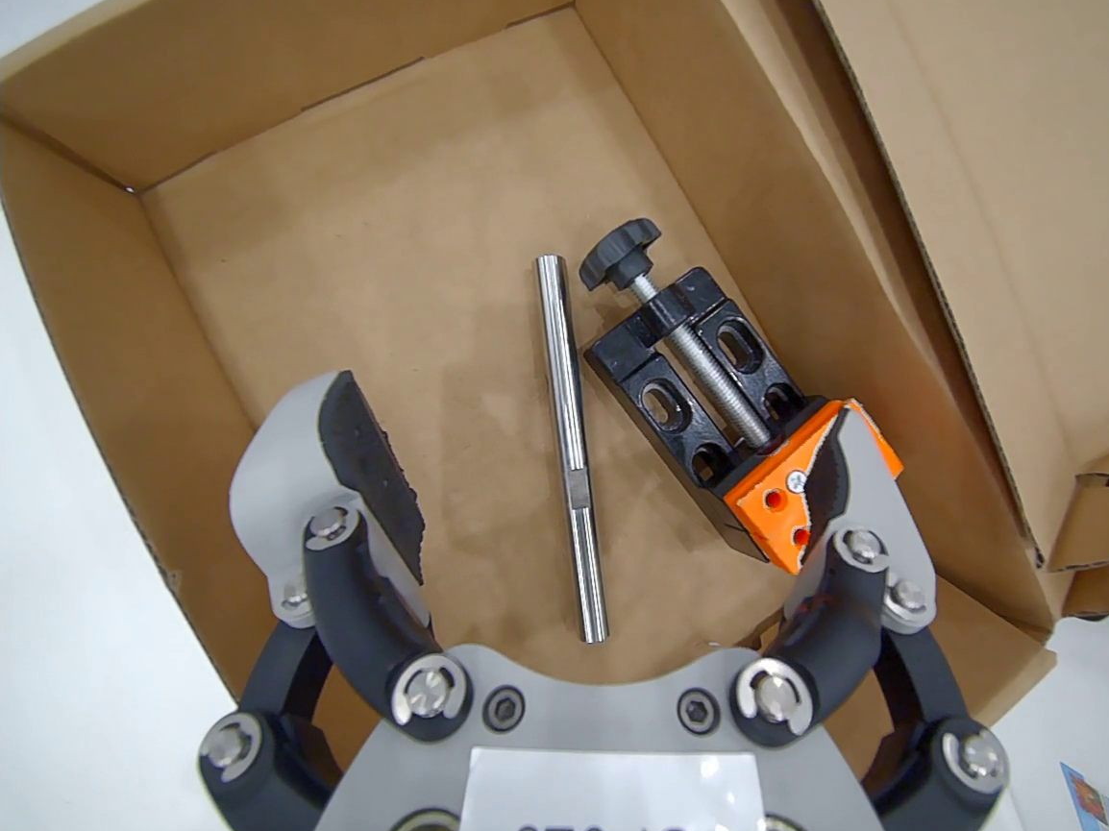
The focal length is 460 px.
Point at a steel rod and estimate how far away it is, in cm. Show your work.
Position in the image: (566, 402)
Endpoints: (550, 255), (597, 643)
Size in pixels = sqrt((597 - 550)^2 + (643 - 255)^2) = 391 px
Real size: about 15.2 cm
Distance = focal length * real size / size in pixels = 460 * 15.2 / 391 = 17.9 cm
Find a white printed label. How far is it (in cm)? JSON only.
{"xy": [602, 823], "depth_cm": 4.7}
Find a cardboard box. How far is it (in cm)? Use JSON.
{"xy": [337, 62], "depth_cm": 17.0}
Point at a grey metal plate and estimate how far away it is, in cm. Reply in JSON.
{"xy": [597, 721], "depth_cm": 5.7}
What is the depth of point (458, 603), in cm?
17.3
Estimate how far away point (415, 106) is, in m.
0.192
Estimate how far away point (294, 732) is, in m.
0.069
